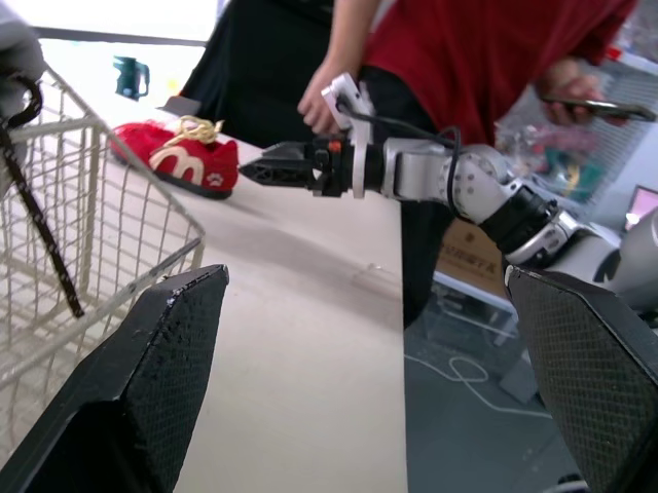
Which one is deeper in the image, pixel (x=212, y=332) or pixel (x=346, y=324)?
pixel (x=346, y=324)
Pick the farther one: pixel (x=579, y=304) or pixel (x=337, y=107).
pixel (x=337, y=107)
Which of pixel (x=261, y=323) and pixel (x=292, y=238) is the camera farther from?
pixel (x=292, y=238)
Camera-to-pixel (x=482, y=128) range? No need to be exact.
about 0.78 metres
